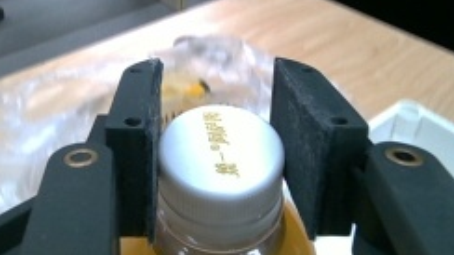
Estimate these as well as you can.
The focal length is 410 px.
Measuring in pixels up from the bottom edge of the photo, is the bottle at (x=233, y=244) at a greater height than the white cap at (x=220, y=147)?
no
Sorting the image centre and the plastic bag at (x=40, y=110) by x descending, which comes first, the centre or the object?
the centre
